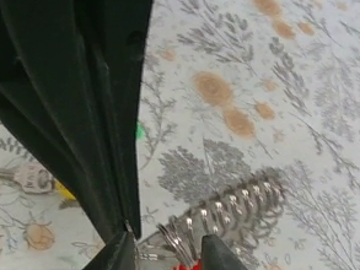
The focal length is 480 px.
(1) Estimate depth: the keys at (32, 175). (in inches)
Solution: About 12.5 inches
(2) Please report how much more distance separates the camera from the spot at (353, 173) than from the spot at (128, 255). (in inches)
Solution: About 13.2 inches
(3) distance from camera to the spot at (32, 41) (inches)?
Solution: About 5.5 inches
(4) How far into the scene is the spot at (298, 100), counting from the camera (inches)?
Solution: About 19.4 inches
